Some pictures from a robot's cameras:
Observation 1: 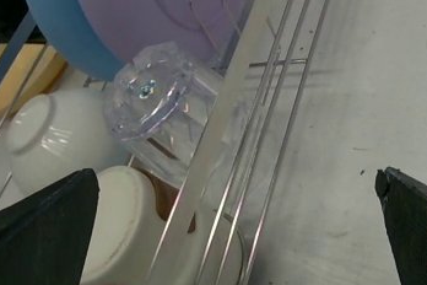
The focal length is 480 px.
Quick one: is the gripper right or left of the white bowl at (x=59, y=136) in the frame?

right

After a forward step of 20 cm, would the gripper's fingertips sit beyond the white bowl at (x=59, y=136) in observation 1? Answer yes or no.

yes

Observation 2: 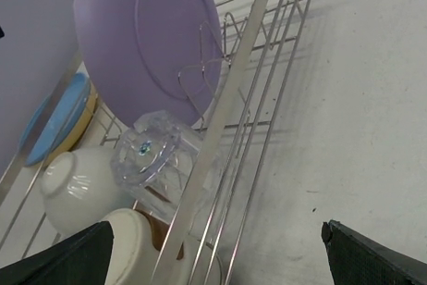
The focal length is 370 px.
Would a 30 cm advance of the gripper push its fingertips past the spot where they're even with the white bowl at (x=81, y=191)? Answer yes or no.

yes

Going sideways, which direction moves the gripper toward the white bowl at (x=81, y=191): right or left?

left

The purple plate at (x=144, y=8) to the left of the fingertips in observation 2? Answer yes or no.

yes

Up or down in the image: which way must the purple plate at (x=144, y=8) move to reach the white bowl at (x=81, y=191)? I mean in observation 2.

down

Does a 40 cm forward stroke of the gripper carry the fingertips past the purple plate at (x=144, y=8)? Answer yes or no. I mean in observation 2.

yes

